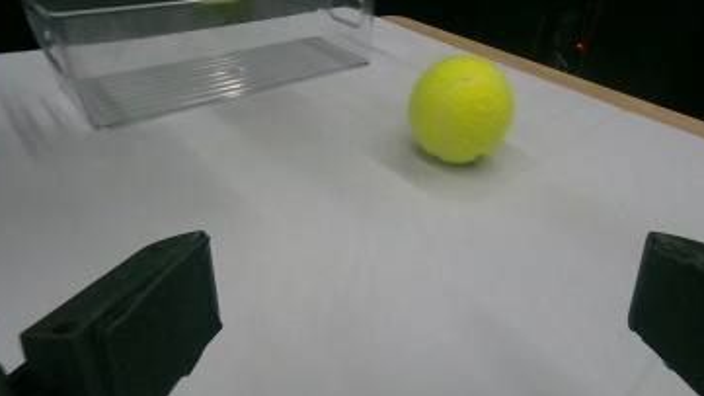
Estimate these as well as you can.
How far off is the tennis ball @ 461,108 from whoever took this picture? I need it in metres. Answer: about 0.243 m
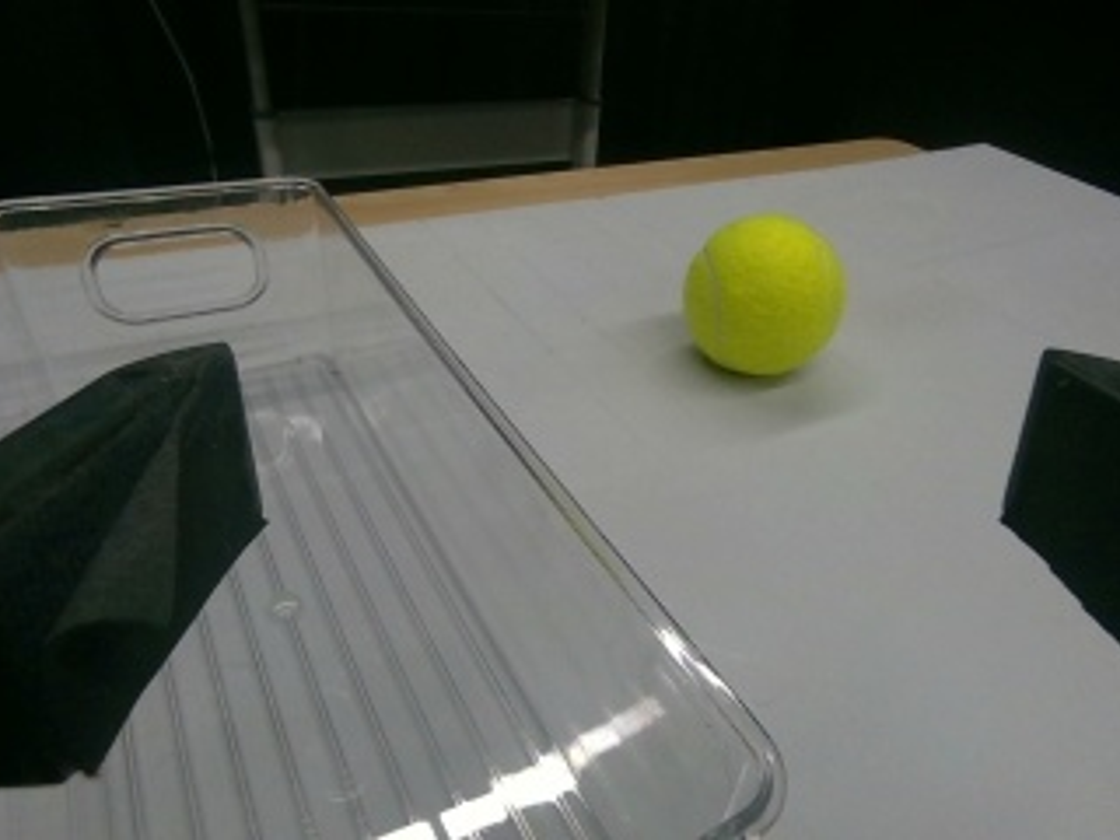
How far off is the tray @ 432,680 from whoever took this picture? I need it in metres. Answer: about 0.198 m
